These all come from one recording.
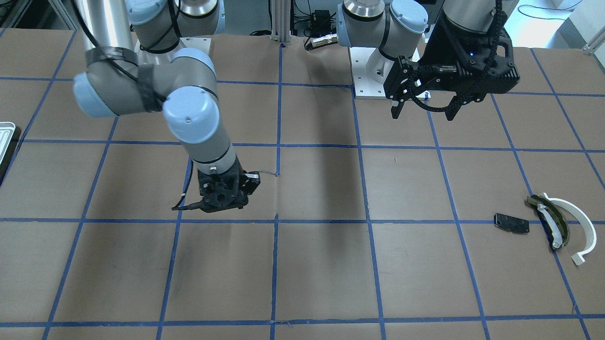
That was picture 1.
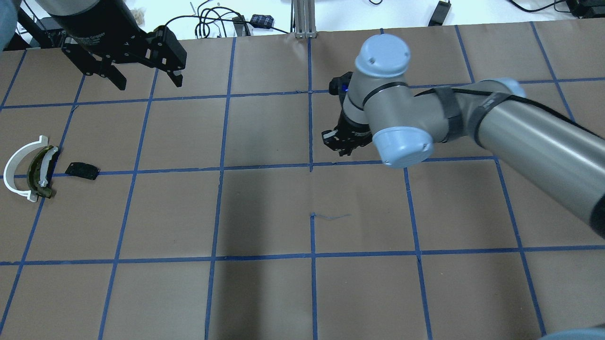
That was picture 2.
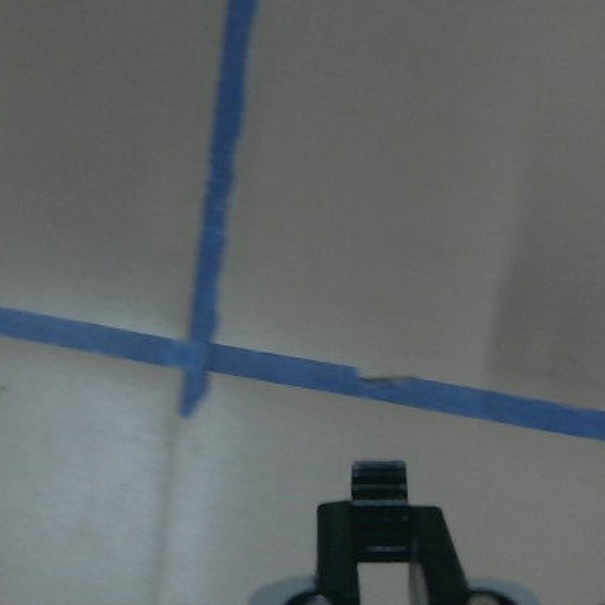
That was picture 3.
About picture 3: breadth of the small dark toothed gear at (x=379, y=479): 13 mm.
